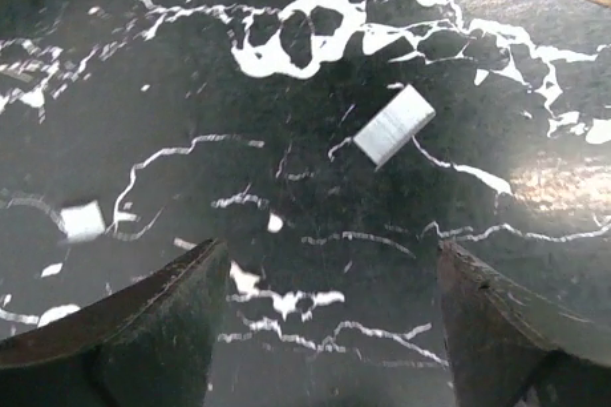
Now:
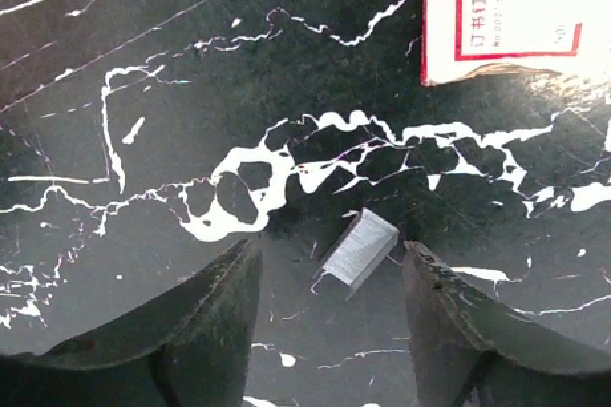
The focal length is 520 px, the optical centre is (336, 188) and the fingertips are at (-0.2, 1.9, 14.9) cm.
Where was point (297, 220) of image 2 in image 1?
[345, 78]
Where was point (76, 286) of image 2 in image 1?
[95, 85]
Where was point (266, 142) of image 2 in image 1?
out of view
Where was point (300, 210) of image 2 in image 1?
[352, 69]
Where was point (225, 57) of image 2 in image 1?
out of view
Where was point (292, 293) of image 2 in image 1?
[309, 152]
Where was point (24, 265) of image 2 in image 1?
[52, 46]
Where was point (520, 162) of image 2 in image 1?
[559, 81]
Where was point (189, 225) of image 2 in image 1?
[240, 53]
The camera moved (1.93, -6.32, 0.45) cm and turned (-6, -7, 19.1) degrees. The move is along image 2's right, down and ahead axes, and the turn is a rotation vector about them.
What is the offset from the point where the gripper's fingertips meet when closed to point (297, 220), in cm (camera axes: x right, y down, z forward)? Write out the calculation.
In image 1: (345, 78)
Lens distortion: small
With the camera's turn undone = (345, 78) rotated by (6, 7, -19.1) degrees = (362, 12)
Disparity in y = 12 - 220 = -208 px
Pixels from centre = 12 - 188 = -176 px
Depth = (focal length * move down - pixels from centre * move ahead) / disparity = (520 * (-6.32) - (-176) * 0.45) / (-208) = (-3286.4 - (-79.2)) / (-208) = -3207.2 / (-208) = 15.4 cm
Right of the camera = (x - centre x) * depth / focal length = (297 - 336) * 15.4 / 520 = -1.2 cm
Down from the camera = (y - centre y) * depth / focal length = (220 - 188) * 15.4 / 520 = 0.9 cm
From the fingertips = (right, down, depth) - fingertips = (-1.2, 0.9, 15.4) - (-0.2, 1.9, 14.9) = (-1.0, -1.0, 0.5) cm
Is that point where the fingertips would close? maybe
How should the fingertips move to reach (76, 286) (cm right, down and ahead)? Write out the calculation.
In image 1: (95, 85)
Lens distortion: small
With the camera's turn undone = (95, 85) rotated by (6, 7, -19.1) degrees = (136, 107)
Disparity in y = 107 - 286 = -179 px
Pixels from centre = 107 - 188 = -81 px
Depth = (focal length * move down - pixels from centre * move ahead) / disparity = (520 * (-6.32) - (-81) * 0.45) / (-179) = (-3286.4 - (-36.45)) / (-179) = -3249.95 / (-179) = 18.2 cm
Right of the camera = (x - centre x) * depth / focal length = (76 - 336) * 18.2 / 520 = -9.1 cm
Down from the camera = (y - centre y) * depth / focal length = (286 - 188) * 18.2 / 520 = 3.4 cm
From the fingertips = (right, down, depth) - fingertips = (-9.1, 3.4, 18.2) - (-0.2, 1.9, 14.9) = (-8.9, 1.5, 3.3) cm
Is that point where the fingertips would close? no
